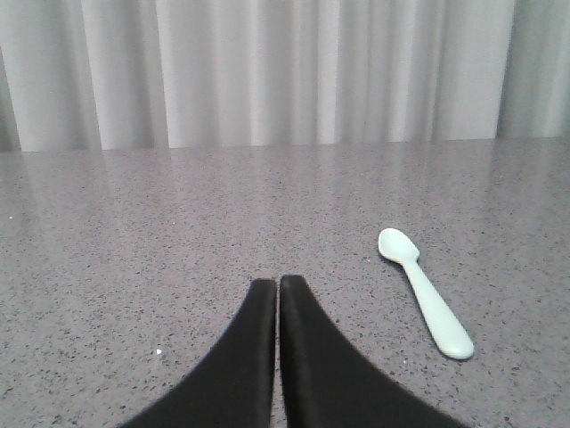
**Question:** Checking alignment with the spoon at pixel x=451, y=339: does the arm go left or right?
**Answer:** Pretty sure it's right.

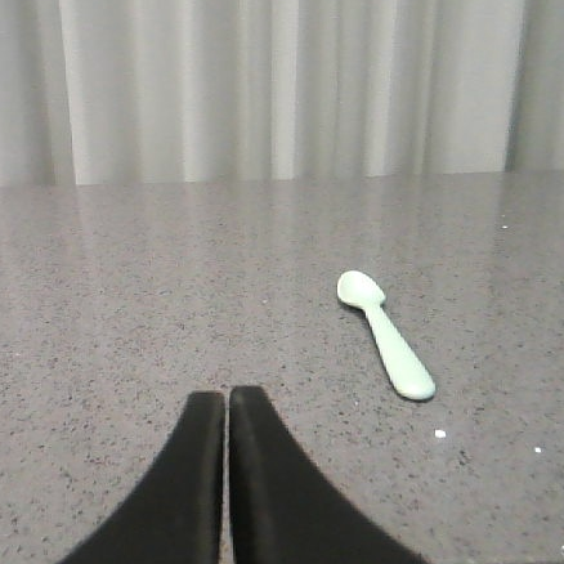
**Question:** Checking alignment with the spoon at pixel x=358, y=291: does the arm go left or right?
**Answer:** Pretty sure it's right.

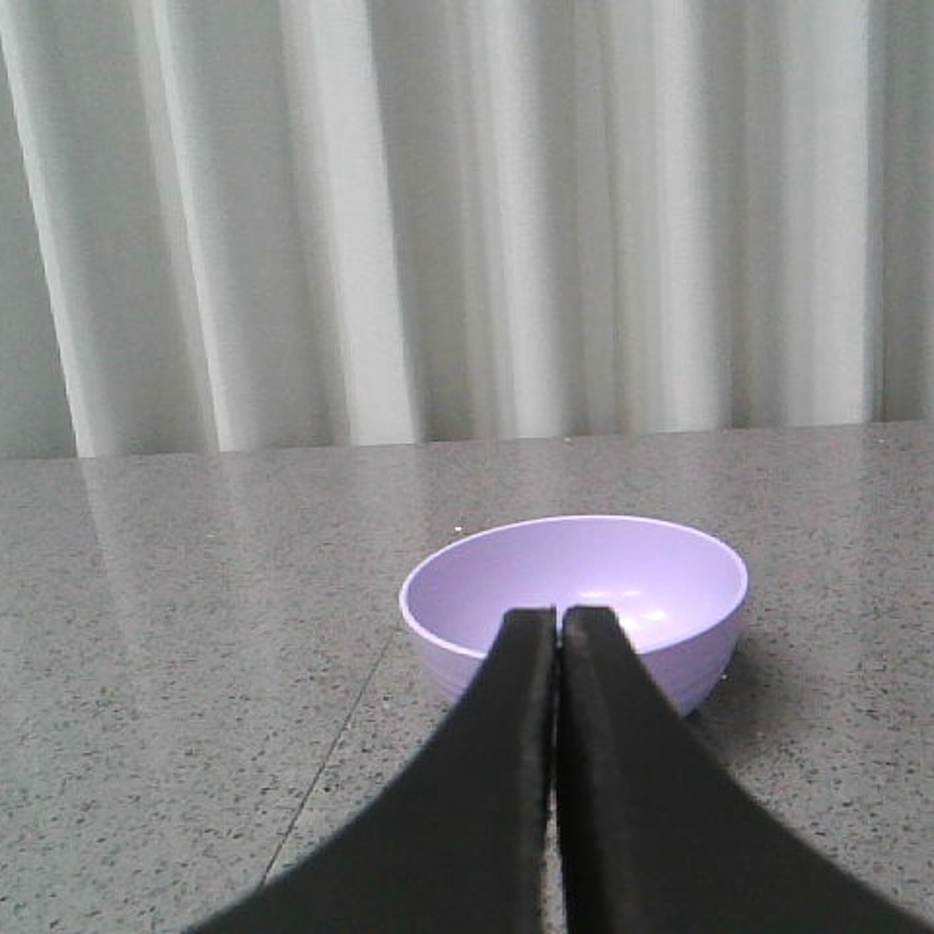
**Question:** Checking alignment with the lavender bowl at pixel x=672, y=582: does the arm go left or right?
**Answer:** Pretty sure it's right.

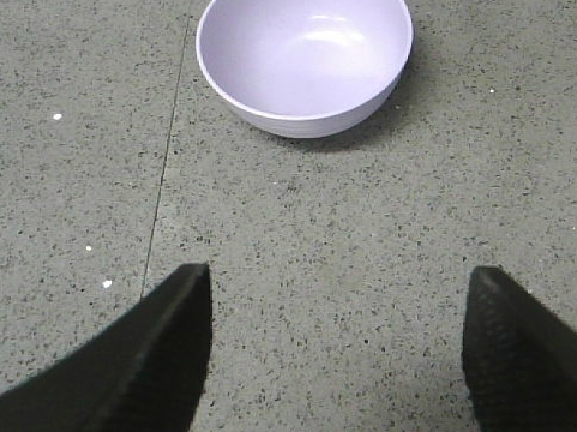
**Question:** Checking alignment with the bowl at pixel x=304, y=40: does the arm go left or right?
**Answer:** Pretty sure it's left.

